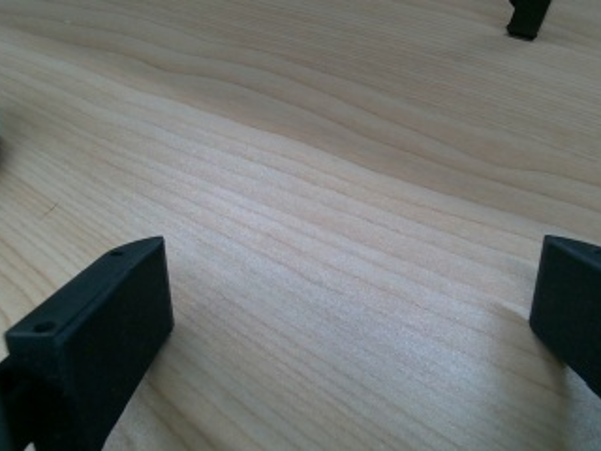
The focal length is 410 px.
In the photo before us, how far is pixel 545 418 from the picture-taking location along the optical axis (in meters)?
0.114

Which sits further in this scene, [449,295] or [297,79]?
[297,79]

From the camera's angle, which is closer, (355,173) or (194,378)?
(194,378)

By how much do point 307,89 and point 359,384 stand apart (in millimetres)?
154

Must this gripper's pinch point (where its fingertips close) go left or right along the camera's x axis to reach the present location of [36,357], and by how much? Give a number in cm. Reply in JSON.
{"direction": "left", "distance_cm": 5.0}

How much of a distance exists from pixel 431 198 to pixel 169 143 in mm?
120

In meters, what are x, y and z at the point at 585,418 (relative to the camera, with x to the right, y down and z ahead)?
(0.081, 0.055, 0.113)

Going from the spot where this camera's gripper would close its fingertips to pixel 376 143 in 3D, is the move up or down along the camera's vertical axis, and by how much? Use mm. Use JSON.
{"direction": "up", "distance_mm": 44}

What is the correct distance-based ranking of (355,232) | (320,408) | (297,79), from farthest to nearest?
(297,79) → (355,232) → (320,408)

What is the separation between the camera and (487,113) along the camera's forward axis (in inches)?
8.01

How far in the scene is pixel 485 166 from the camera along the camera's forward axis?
17.9 cm

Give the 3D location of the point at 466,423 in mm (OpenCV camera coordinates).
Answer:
(47, 56, 114)

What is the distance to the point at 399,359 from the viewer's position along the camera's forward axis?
125mm

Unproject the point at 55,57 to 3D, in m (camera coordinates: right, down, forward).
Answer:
(-0.141, -0.097, 0.238)

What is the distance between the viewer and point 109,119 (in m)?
0.202

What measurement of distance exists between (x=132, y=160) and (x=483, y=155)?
159mm

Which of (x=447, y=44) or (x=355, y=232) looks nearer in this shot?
(x=355, y=232)

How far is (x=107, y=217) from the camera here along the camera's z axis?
0.164m

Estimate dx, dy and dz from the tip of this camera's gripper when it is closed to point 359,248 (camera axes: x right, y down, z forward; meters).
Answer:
(0.010, 0.002, 0.040)

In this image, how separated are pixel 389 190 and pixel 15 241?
0.484 ft

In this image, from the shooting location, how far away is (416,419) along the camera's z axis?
0.376ft

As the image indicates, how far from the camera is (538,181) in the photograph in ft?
0.567

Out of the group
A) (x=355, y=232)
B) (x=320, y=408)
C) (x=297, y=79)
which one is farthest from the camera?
(x=297, y=79)

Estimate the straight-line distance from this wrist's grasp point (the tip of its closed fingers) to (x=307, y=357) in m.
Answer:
0.039

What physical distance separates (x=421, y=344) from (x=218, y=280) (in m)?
0.071

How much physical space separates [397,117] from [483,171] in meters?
0.051

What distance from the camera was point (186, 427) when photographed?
0.374 feet
